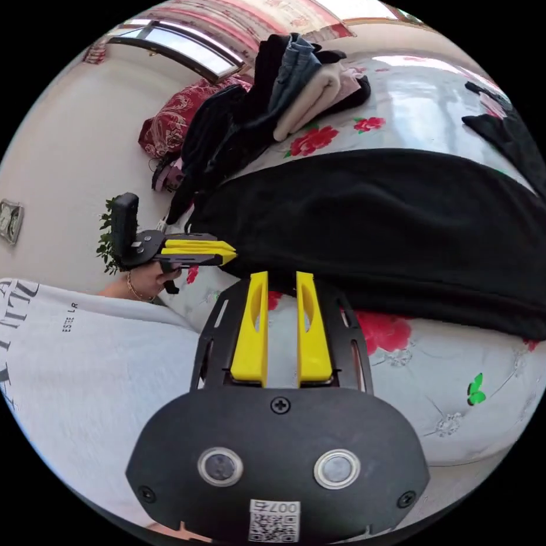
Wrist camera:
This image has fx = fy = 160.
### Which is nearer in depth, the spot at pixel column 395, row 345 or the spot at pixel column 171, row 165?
spot at pixel column 395, row 345

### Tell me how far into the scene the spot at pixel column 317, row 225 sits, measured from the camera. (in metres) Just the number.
0.242

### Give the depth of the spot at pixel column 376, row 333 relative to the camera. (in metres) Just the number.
0.157

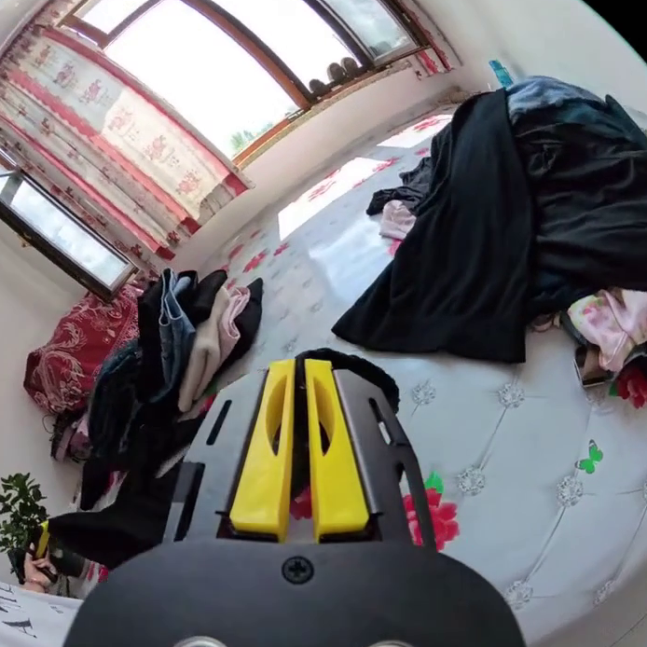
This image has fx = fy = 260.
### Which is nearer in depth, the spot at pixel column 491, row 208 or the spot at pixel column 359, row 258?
spot at pixel column 491, row 208

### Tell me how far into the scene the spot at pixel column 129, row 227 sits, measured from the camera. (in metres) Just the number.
1.372

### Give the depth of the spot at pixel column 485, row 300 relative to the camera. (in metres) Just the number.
0.369

